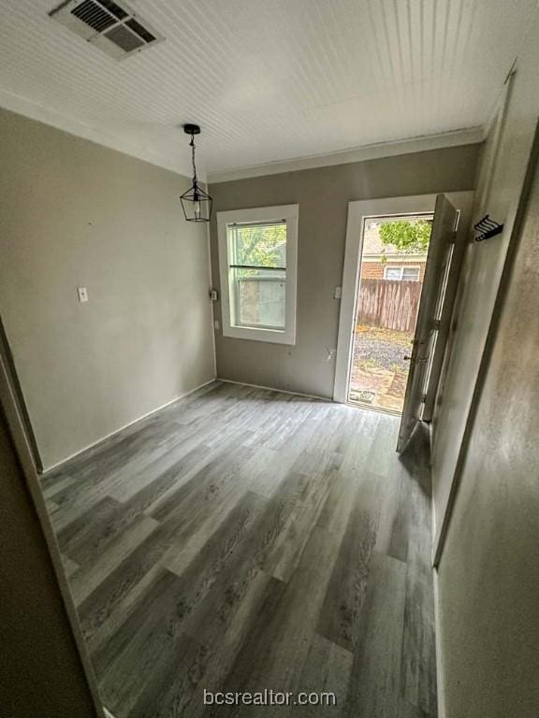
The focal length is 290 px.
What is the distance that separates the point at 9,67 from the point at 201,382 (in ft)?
9.54

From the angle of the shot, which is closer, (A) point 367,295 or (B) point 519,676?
(B) point 519,676

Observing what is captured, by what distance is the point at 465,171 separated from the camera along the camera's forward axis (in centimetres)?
225

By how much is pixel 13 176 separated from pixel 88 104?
66 cm

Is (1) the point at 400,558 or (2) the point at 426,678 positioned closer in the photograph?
(2) the point at 426,678

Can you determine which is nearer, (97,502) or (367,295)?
(97,502)

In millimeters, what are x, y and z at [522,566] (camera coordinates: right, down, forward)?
(527, 432, 594)

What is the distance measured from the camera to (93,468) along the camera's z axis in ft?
7.13

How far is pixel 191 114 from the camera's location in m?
1.95

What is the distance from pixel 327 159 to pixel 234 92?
126 cm

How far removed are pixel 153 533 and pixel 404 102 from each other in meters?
3.04

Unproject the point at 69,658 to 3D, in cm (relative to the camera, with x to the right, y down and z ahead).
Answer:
(-53, 80, 76)

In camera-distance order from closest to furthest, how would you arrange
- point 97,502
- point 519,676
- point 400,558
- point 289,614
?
point 519,676 → point 289,614 → point 400,558 → point 97,502

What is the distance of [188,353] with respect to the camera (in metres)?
3.41

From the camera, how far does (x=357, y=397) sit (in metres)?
3.51

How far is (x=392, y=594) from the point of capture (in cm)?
135

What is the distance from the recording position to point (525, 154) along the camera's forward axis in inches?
39.2

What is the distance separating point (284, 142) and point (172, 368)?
2422 millimetres

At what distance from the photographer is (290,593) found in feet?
4.41

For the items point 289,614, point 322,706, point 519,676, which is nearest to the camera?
point 519,676

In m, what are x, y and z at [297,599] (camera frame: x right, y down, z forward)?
(0.13, 1.11, 1.32)

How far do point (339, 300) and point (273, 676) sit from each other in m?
2.68

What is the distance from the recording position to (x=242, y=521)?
5.65 feet
